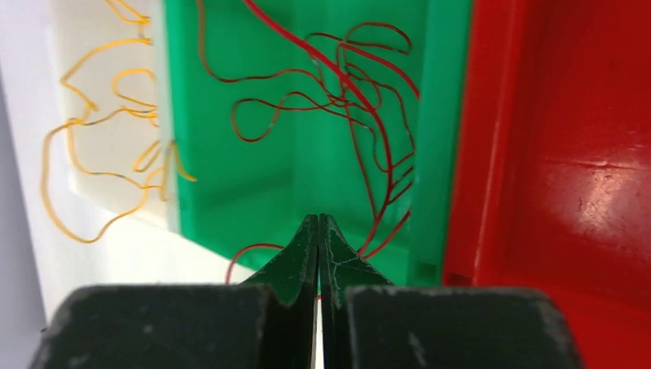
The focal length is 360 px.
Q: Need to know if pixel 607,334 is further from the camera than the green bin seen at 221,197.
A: nope
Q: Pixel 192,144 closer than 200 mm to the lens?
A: yep
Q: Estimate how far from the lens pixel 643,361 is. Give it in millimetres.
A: 117 mm
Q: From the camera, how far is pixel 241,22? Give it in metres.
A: 0.162 m
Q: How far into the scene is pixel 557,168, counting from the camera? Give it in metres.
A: 0.145 m
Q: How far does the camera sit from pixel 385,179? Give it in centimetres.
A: 18.8 cm
